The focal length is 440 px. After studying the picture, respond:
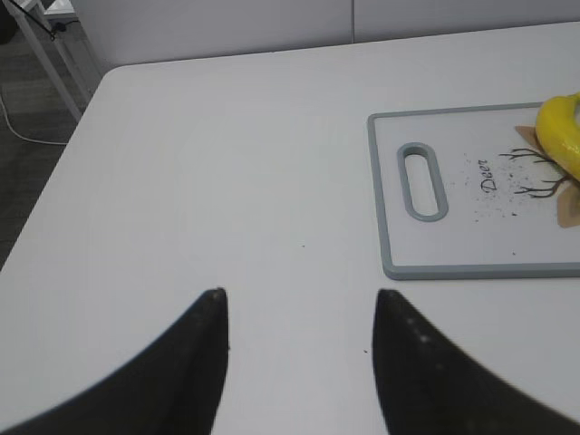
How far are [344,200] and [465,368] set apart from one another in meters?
0.378

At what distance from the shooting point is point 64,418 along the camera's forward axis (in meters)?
0.063

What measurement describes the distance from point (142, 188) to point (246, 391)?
267 mm

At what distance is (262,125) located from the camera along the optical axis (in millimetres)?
561

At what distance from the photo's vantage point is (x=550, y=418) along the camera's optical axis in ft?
0.217

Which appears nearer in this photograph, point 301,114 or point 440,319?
point 440,319

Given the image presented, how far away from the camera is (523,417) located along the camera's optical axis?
2.61 inches

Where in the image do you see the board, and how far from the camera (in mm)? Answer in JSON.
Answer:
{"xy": [479, 269], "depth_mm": 381}

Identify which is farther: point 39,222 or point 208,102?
point 208,102

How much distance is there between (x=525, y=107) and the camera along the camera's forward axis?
513mm

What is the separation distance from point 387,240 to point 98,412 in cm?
37.0

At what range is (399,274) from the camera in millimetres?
389

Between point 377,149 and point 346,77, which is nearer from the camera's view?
point 377,149

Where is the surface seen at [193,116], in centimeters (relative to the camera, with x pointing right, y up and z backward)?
(-12.8, 11.4, -59.2)

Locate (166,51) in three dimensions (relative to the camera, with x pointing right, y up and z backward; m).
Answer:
(-0.193, 0.236, -0.699)

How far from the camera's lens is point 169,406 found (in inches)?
2.69

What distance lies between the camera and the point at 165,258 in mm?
439

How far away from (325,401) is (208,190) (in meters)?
0.256
